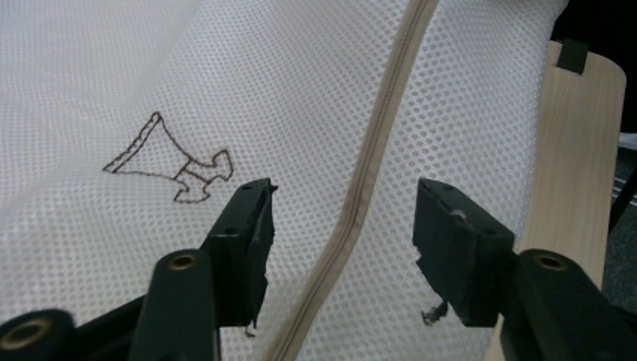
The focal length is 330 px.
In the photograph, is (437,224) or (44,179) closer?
(437,224)

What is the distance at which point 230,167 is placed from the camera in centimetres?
20.1

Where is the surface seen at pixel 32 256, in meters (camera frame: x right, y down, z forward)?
(-0.148, 0.039, 0.167)

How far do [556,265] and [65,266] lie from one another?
20.5cm

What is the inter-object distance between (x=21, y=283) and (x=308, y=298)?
142 mm

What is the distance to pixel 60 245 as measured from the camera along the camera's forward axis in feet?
0.560

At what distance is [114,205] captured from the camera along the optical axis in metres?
0.183

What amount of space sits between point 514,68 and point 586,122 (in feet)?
0.351

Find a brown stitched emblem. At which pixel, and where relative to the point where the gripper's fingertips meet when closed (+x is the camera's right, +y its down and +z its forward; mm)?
[173, 170], offset (-98, -14, 86)

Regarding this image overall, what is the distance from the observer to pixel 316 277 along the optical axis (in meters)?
0.163

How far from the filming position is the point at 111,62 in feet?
0.869

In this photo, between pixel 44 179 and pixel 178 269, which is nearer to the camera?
pixel 178 269

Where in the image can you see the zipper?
(373, 170)

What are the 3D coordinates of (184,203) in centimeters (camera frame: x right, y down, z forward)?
(-7.6, 1.3, 18.5)

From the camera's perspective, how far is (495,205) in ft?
0.476

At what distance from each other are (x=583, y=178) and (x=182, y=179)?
0.830 ft

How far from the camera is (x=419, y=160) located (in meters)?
0.156

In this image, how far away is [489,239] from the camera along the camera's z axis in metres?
0.069

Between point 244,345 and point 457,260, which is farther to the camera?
point 244,345
